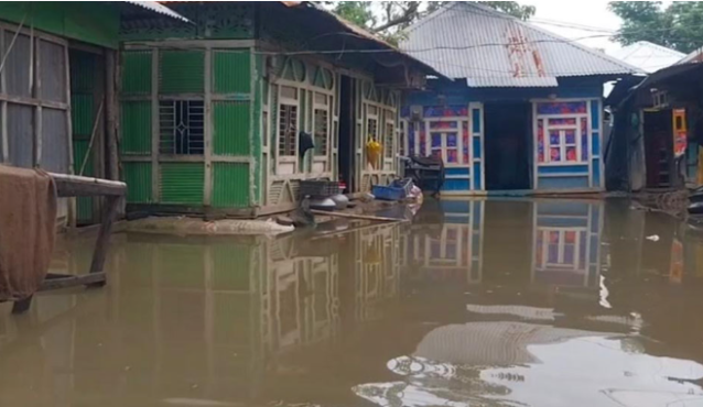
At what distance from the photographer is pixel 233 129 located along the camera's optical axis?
12094 millimetres

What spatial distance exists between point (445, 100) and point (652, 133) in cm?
632

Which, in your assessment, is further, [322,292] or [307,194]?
[307,194]

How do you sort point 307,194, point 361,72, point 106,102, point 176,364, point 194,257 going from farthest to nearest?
1. point 361,72
2. point 307,194
3. point 106,102
4. point 194,257
5. point 176,364

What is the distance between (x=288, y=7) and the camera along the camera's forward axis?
11406 mm

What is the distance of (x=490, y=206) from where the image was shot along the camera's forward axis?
18.4m

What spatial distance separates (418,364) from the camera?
468 cm

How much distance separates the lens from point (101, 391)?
13.5ft

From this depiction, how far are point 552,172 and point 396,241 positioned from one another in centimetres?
1317

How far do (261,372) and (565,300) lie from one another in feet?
11.1

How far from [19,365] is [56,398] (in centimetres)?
67

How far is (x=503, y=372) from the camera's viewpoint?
4.54 metres

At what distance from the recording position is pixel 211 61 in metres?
12.0

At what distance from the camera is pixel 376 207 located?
55.3 feet

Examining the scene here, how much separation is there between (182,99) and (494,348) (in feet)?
27.3

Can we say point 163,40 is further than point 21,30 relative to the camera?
Yes

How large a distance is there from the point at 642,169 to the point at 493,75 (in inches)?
209

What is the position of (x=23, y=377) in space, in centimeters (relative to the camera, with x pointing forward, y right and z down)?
(430, -187, 99)

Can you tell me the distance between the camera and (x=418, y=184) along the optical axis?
2238 centimetres

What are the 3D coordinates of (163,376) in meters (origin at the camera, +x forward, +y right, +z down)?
(4.38, -1.09, 1.01)

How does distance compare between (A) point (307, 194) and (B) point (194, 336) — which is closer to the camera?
(B) point (194, 336)

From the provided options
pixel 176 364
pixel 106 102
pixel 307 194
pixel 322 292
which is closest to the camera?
pixel 176 364

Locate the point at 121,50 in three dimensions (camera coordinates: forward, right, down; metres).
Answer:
(11.92, -3.63, -2.43)
